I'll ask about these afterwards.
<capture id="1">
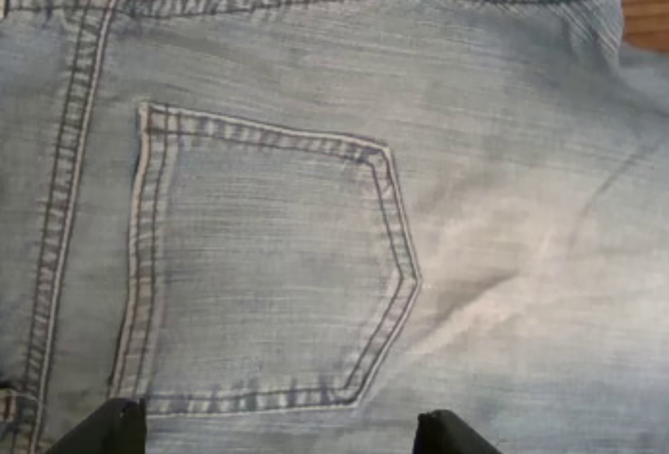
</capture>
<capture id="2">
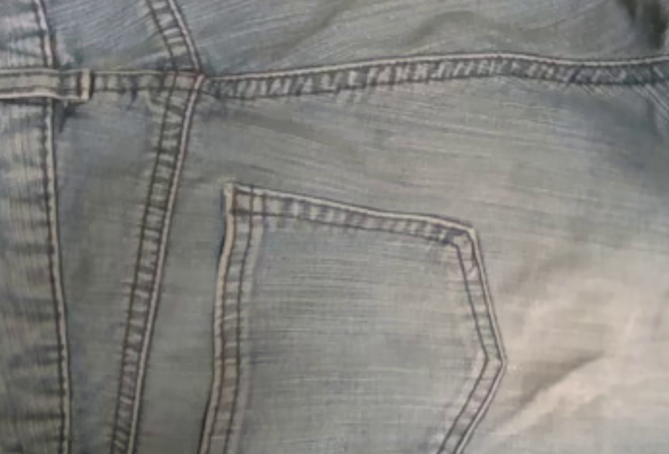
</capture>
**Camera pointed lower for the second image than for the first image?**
No

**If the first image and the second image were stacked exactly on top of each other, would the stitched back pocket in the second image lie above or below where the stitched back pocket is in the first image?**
Below

